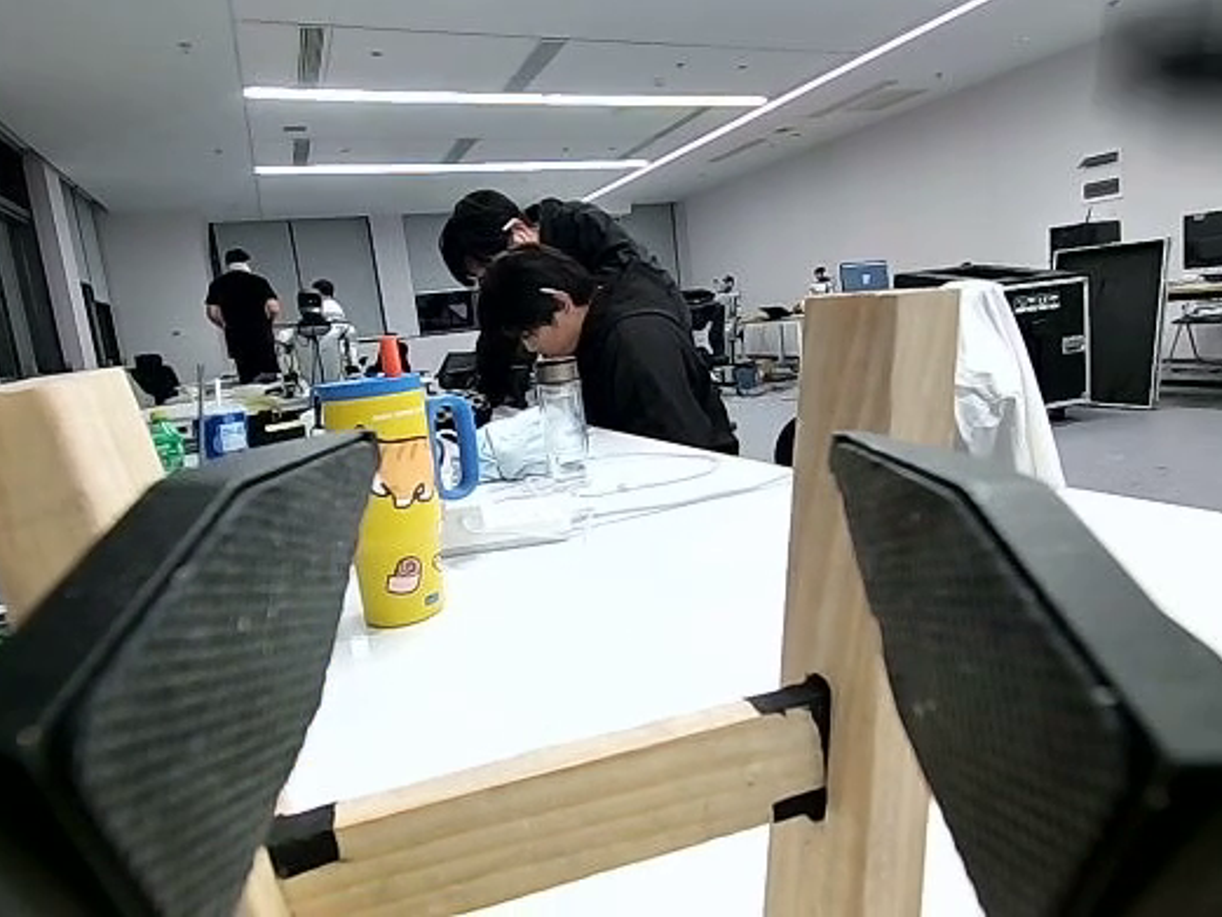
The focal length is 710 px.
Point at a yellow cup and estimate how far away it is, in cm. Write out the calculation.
Location: (399, 571)
Edges: (388, 379), (440, 608)
Size in the image = √((440 − 388)² + (608 − 379)²) = 235 px
Actual size ≈ 20.3 cm
Depth = focal length × actual size ÷ size in the image = 710 × 20.3 ÷ 235 = 61.3 cm
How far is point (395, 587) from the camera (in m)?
0.587
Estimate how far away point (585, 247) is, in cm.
168.1
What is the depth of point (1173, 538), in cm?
57.4
